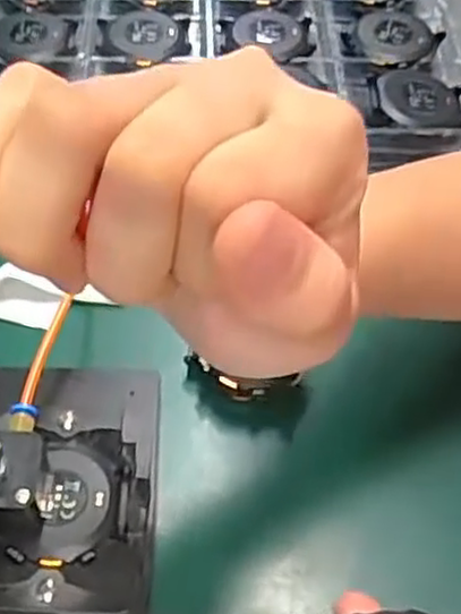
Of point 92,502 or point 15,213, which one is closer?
point 15,213

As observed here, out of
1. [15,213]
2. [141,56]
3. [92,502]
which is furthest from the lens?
[141,56]

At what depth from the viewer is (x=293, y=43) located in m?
0.47

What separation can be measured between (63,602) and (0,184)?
0.19 meters

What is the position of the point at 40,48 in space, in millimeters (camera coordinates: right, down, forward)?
(-110, -149, 459)

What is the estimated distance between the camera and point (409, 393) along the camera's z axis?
14.77 inches

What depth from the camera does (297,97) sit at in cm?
17.8

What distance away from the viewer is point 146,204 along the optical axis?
0.501 ft

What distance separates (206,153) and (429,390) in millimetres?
247

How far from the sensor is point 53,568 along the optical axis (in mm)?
297

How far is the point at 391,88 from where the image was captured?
1.465 ft

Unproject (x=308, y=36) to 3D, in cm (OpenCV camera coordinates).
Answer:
(4.5, -15.9, 48.0)

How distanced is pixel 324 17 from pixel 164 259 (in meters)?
0.38

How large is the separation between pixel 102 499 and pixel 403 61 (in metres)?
0.30

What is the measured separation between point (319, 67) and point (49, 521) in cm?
29.5

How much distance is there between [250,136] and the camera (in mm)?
162

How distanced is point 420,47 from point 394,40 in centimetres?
1.6

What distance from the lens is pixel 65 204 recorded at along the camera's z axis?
15.5 cm

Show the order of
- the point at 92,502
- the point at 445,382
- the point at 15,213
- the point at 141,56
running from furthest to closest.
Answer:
the point at 141,56, the point at 445,382, the point at 92,502, the point at 15,213

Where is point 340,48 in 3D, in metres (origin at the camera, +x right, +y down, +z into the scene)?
(0.063, -0.150, 0.477)

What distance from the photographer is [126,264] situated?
16.0cm

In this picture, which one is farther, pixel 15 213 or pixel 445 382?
pixel 445 382
